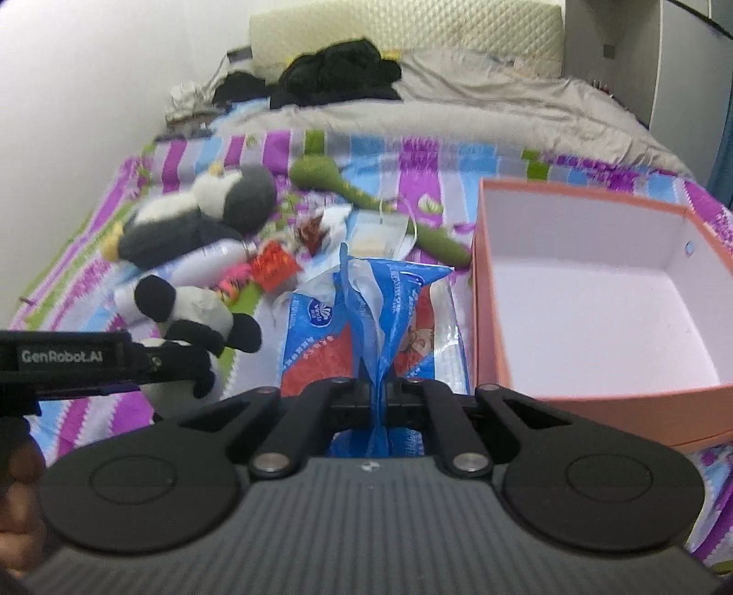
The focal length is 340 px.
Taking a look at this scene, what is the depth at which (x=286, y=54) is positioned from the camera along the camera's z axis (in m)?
1.62

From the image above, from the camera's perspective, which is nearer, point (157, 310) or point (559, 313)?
point (157, 310)

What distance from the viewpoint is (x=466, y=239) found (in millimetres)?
491

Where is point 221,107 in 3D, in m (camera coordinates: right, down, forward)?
(-0.783, -0.902, 1.472)

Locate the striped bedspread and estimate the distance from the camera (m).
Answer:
(92, 256), 0.582 m

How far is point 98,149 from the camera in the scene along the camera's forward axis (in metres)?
1.06

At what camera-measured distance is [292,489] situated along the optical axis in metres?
0.05

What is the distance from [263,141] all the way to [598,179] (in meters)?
0.76

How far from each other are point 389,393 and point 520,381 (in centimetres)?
26.0

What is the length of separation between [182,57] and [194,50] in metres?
0.17

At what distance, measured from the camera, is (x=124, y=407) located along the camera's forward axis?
301mm

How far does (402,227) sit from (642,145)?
0.72 meters

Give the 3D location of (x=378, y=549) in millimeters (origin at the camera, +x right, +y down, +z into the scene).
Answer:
(1, 37, 36)

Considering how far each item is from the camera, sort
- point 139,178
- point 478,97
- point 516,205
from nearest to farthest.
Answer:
1. point 516,205
2. point 139,178
3. point 478,97

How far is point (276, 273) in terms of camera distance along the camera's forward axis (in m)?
0.43

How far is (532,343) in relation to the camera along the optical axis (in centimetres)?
34.1

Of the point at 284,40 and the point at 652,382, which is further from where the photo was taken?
the point at 284,40

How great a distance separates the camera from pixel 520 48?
4.762ft
